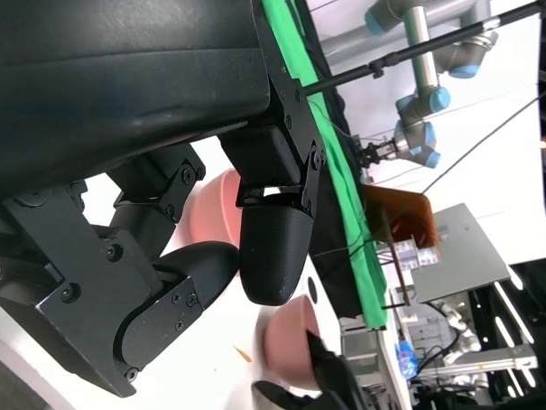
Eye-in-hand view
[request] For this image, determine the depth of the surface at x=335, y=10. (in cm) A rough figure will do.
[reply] 177 centimetres
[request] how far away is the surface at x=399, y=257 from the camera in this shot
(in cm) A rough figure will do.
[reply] 108 centimetres
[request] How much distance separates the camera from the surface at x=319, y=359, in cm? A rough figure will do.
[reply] 40 centimetres
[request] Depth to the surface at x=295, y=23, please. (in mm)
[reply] 1003 millimetres
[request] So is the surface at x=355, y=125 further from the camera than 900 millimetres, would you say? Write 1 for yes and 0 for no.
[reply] 1
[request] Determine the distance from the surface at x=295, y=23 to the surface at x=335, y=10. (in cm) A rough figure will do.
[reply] 93 centimetres
